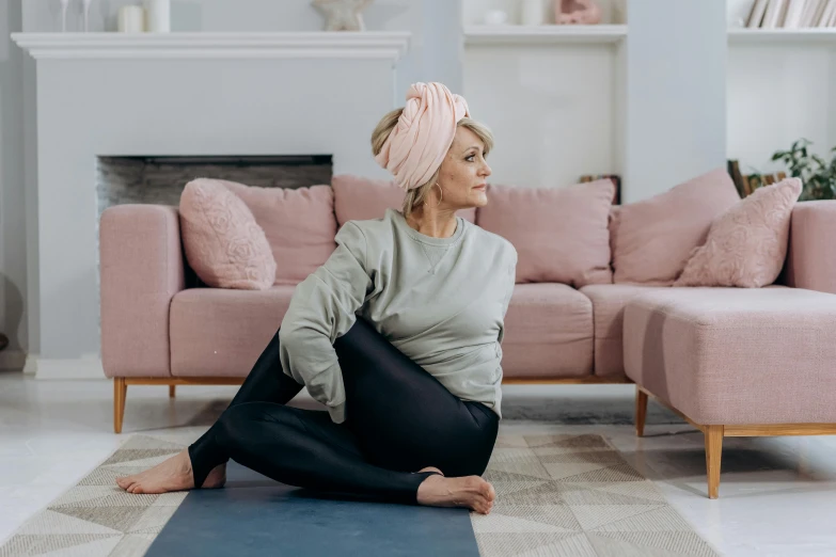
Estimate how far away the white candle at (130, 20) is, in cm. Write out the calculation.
Endpoints: (130, 5), (130, 33)
True span ≈ 13.7 cm
Span in the image = 33 - 5 = 28 px
Focal length ≈ 900 px
Depth = focal length × true span / span in the image = 900 × 13.7 / 28 = 440.4 cm
